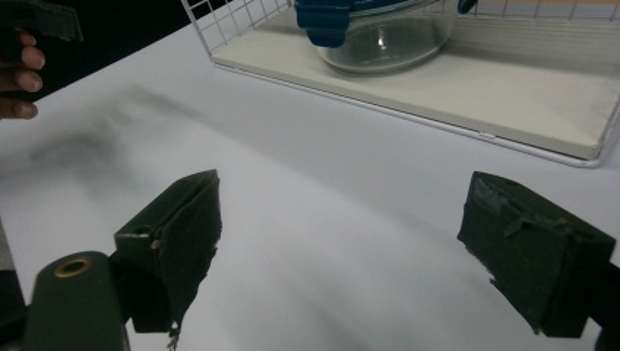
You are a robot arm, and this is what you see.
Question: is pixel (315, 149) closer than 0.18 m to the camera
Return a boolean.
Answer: false

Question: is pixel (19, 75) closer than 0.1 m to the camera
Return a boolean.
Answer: false

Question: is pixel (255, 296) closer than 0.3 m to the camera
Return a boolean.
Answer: true

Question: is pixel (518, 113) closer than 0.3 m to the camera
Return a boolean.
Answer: true

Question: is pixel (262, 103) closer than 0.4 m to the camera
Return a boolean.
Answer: true

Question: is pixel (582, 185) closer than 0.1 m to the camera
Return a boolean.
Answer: false

